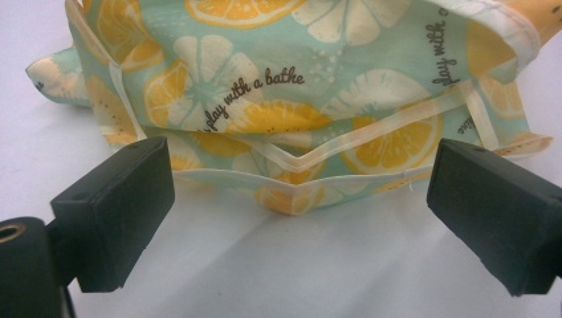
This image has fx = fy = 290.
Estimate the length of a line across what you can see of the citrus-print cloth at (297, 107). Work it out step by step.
Actual size ≈ 21.3 cm
Edge pixels: (92, 107), (521, 107)
Apparent size = 521 - 92 = 429 px
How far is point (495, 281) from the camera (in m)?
0.108
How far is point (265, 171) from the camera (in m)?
0.128
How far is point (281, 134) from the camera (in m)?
0.114
